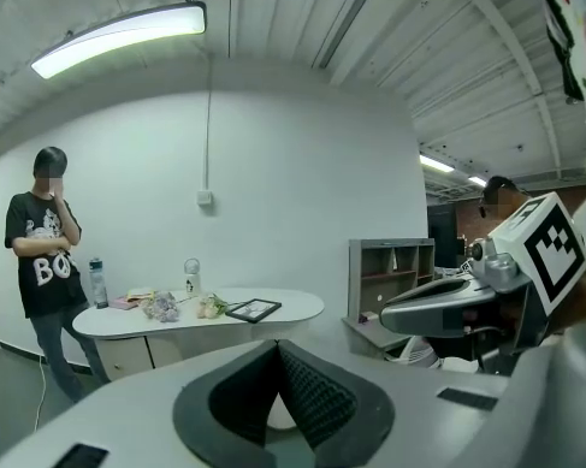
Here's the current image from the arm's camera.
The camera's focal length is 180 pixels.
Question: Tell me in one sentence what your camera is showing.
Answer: A person in a black printed T-shirt stands beside a white table against a plain wall, with dark gripper jaws in the foreground and a device bearing a black-and-white marker on the right.

Question: Tell me the distance between the camera and the spot at (445, 240). (in mm) Answer in a sentence.
Answer: That's 1641 mm.

Question: From the camera, how far is the table at (300, 300) (mm)? Tell me briefly.
Answer: About 812 mm from the camera.

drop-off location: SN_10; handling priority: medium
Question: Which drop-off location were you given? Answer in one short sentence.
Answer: The drop-off location is SN_10.

Question: Pick the nearer of the spot at (383, 288) and the spot at (170, 131). Answer in a sentence.
Answer: The spot at (170, 131) is in front.

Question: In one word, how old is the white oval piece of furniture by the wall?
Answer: Unknown

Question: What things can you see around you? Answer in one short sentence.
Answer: I can see a white table with flowers, bottles and a dark frame on it, a grey shelf unit, a person standing, and gripper jaws.

